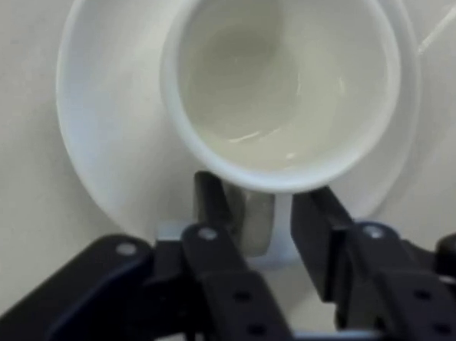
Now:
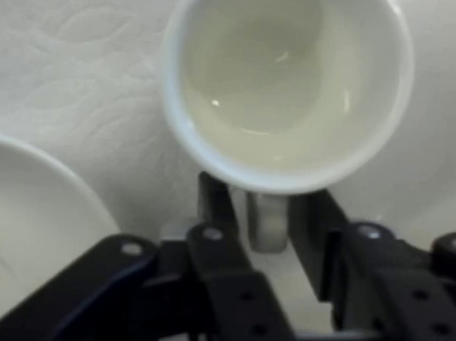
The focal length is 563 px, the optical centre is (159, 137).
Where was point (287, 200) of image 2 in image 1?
moved
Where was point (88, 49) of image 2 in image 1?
out of view
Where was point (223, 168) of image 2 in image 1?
moved
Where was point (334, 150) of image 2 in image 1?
moved
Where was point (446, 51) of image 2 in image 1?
out of view
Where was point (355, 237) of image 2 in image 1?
on the gripper
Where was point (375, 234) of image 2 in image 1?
on the gripper
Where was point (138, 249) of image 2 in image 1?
on the gripper
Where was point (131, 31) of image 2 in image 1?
out of view
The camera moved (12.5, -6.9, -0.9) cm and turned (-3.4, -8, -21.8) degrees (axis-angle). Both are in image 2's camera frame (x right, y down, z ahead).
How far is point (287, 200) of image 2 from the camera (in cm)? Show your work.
In image 1: it moved, so can't triangulate
Depth ≈ 16.1 cm
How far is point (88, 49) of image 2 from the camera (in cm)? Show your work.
In image 1: out of view, so can't triangulate
Depth ≈ 19.3 cm
